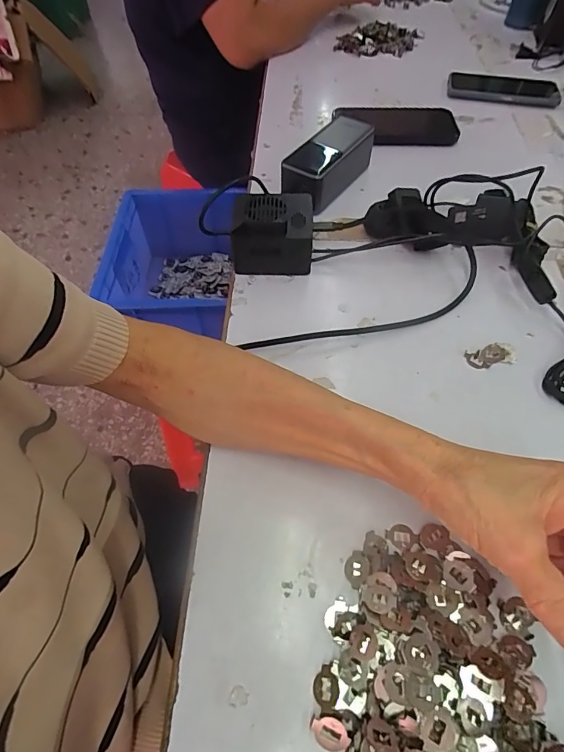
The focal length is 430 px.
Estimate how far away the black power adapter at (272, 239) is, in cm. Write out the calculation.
Edges: (230, 234), (312, 234)
True span across the line of sight: about 8.0 cm
Span in pixels = 312 - 230 = 82 px
Distance = focal length * true span / span in pixels = 430 * 8.0 / 82 = 42.0 cm
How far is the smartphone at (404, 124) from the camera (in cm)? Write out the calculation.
Edges: (332, 119), (455, 120)
True span across the line of sight: about 16.9 cm
Span in pixels = sqrt((455 - 332)^2 + (120 - 119)^2) = 123 px
Distance = focal length * true span / span in pixels = 430 * 16.9 / 123 = 59.1 cm
